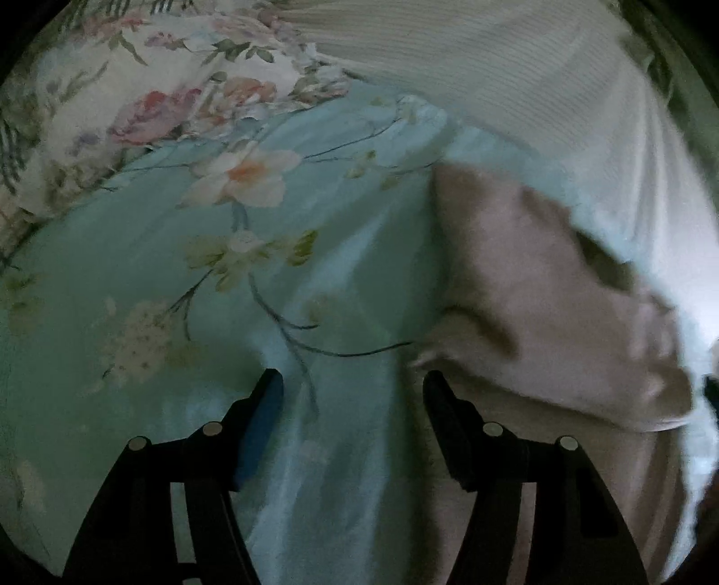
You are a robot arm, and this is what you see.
| estimated depth of point [475, 378] | 134 mm |
| direct distance point [423, 104]–point [296, 309] | 336 mm |
| more distant: point [423, 104] or point [255, 324] | point [423, 104] |
| point [296, 309]/point [285, 532] closer to camera | point [285, 532] |
| depth of point [439, 415] | 91 mm |
| point [381, 429] distance from viewpoint | 114 mm |
| Euclidean distance point [475, 378] to point [439, 415] | 54 mm |
